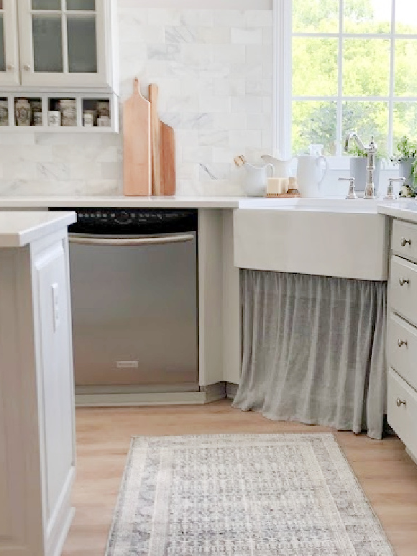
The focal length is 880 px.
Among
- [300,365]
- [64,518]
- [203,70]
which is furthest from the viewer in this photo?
[203,70]

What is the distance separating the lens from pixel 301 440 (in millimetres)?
3272

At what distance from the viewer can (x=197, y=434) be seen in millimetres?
3395

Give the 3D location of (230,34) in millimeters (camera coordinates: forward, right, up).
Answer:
(4301, 108, 1158)

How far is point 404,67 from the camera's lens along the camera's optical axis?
4.40 metres

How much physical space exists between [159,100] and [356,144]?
0.97 m

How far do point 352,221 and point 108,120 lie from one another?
147 centimetres

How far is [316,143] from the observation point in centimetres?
446

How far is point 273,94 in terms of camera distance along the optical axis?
14.2 feet

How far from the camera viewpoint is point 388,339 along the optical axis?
126 inches

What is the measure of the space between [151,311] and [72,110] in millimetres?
1070

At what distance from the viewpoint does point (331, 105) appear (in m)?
4.44

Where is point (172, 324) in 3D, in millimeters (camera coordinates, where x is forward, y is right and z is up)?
(3811, -155, -200)

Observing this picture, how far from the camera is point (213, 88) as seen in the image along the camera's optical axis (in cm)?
432

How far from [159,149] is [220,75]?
1.52 feet

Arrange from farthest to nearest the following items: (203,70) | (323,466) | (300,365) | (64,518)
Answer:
(203,70), (300,365), (323,466), (64,518)

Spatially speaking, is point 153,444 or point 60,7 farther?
point 60,7

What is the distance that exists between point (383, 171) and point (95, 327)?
159 centimetres

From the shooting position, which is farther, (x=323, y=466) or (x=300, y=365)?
(x=300, y=365)

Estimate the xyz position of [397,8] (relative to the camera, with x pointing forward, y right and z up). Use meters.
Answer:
(4.38, 0.93, 1.32)

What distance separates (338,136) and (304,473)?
208cm

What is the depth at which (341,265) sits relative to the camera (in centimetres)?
332
